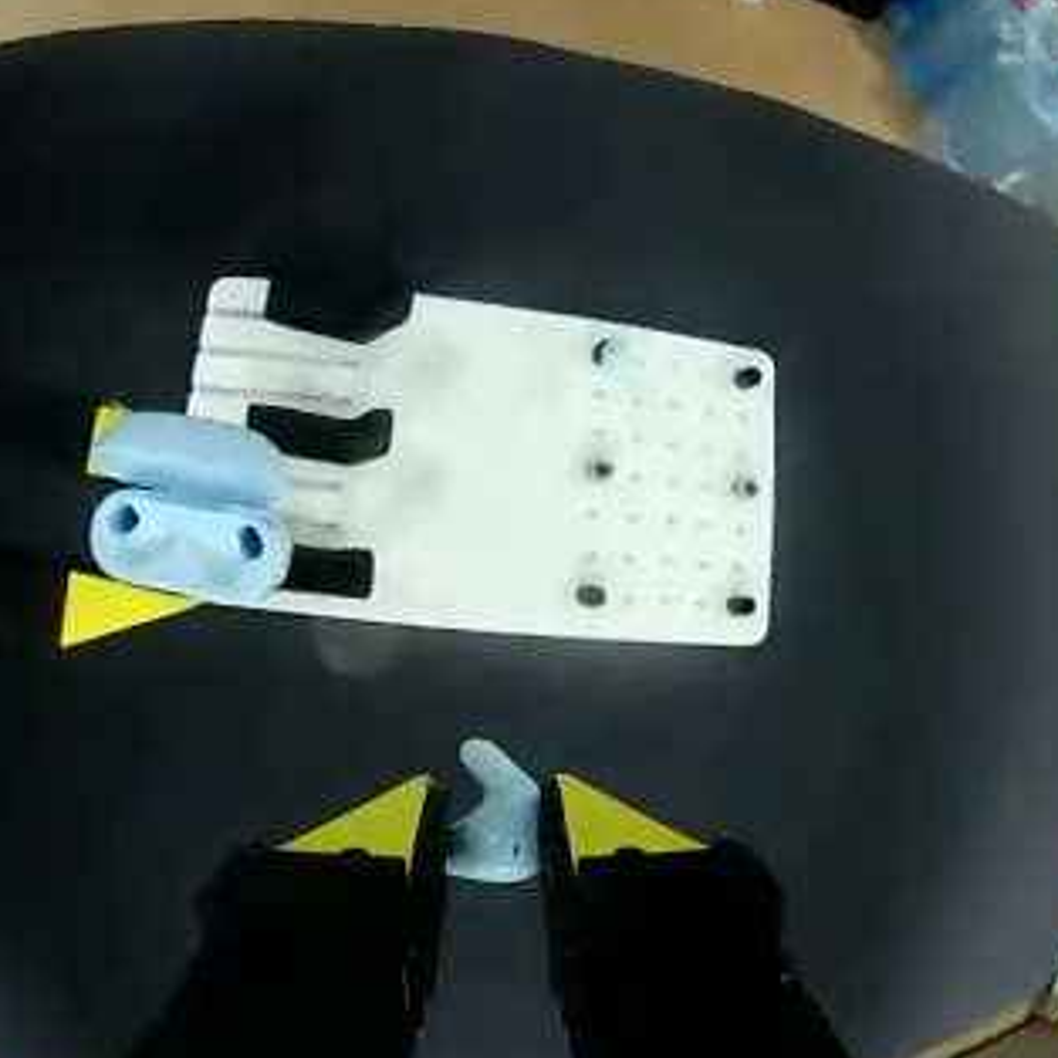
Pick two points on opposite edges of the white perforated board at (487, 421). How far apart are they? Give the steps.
Physical span ≈ 15.9 cm
Opposite edges: (468, 631), (499, 305)
Apparent span = sqrt((499 - 468)^2 + (631 - 305)^2) = 327 px
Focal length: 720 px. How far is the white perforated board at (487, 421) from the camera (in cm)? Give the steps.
Distance = focal length * physical span / apparent span = 720 * 15.9 / 327 = 35.0 cm
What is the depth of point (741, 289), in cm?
37.9
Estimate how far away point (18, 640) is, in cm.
28.9
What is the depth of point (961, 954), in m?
0.376
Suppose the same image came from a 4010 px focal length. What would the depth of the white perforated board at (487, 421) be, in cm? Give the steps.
Distance = focal length * physical span / apparent span = 4010 * 15.9 / 327 = 195.0 cm
